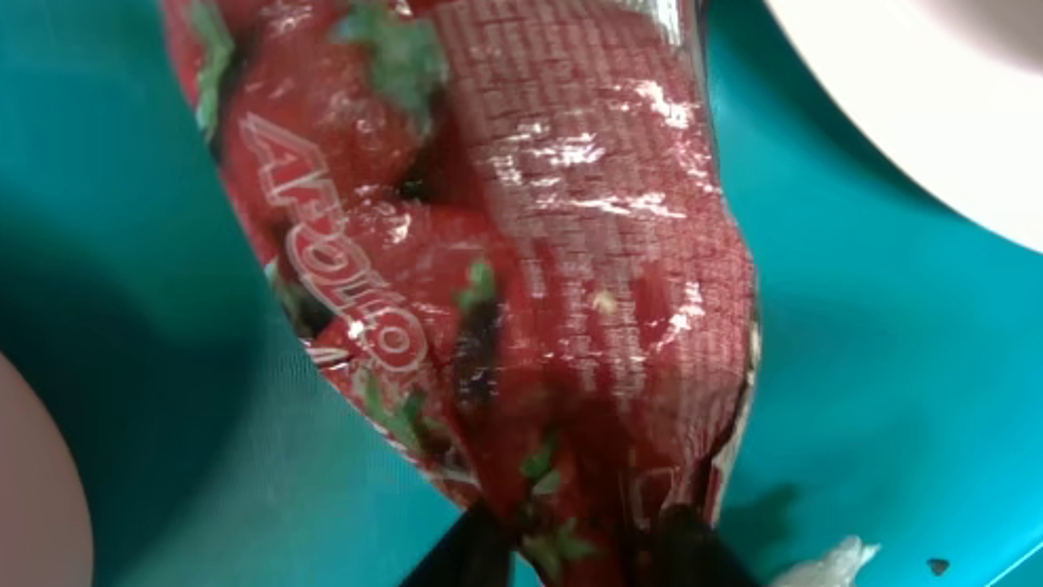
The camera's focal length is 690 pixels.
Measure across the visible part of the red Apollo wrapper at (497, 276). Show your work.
Real size: about 5.1 cm
Opposite edges: (284, 305), (741, 245)
Apparent size = sqrt((741 - 284)^2 + (305 - 245)^2) = 461 px
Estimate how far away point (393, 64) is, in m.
0.066
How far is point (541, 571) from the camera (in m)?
0.078
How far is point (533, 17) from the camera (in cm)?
6.8
